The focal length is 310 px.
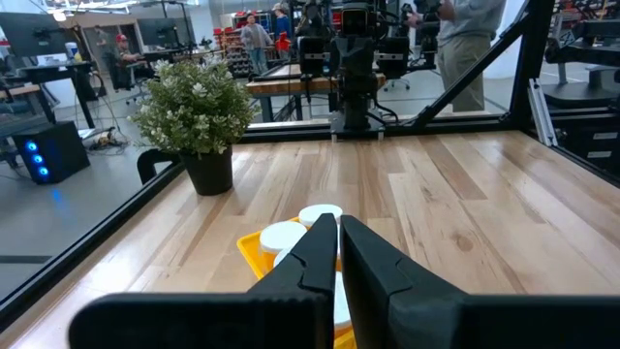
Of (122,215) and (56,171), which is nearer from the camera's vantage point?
(122,215)

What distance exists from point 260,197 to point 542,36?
626mm

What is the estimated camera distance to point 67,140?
294.3 centimetres

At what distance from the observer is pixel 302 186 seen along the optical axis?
537 millimetres

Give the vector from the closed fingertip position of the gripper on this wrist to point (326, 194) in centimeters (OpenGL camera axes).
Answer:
(1.4, -0.8, -39.6)

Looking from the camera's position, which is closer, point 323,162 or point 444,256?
point 444,256

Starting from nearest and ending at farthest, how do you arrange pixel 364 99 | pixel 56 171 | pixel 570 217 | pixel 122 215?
pixel 570 217 → pixel 122 215 → pixel 364 99 → pixel 56 171

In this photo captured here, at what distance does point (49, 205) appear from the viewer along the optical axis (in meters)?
2.441

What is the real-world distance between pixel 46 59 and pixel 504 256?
4268 millimetres

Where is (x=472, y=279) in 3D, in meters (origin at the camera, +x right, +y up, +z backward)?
(0.164, -0.105, -0.319)

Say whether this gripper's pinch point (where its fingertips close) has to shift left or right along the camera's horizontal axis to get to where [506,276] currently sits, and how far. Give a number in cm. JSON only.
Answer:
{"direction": "right", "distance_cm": 18.8}

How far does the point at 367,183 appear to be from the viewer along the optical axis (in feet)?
1.735

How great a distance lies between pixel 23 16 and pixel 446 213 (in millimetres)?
4203

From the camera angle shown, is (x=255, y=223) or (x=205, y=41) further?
(x=205, y=41)

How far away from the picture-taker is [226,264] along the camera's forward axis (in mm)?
371

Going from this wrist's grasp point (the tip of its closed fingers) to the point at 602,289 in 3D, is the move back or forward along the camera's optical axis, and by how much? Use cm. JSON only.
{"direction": "forward", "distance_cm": 18.5}

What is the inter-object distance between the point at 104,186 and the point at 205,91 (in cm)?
275.9

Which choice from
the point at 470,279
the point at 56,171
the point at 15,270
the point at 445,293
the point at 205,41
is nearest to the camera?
the point at 445,293

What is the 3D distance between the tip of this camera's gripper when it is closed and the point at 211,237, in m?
0.352

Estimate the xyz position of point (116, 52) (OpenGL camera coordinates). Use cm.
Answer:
(-262.0, 166.8, -416.5)

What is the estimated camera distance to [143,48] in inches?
168.42

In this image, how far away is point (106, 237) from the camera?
1.445 feet

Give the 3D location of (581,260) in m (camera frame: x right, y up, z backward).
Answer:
(0.286, -0.088, -0.330)

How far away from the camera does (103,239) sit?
43.5 cm

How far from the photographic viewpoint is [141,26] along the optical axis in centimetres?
415.9

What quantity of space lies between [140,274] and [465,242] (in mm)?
385

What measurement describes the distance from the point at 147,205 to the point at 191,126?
0.575 ft
